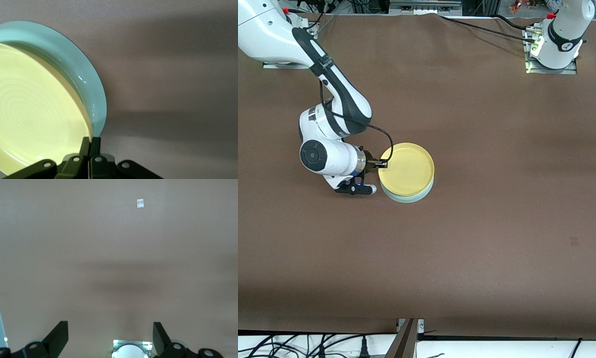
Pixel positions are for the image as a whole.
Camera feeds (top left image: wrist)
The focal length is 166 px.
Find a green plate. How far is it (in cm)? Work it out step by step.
Location: (81, 78)
Edges: (4, 22), (106, 109)
Span in pixels = √((106 − 4)² + (109 − 22)²) = 134 px
True span ≈ 14.2 cm
Distance = focal length × true span / span in pixels = 166 × 14.2 / 134 = 17.6 cm
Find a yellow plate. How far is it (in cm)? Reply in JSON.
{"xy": [21, 116], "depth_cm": 19.1}
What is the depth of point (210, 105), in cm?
15.5
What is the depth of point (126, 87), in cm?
16.9
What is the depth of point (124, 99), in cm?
17.5
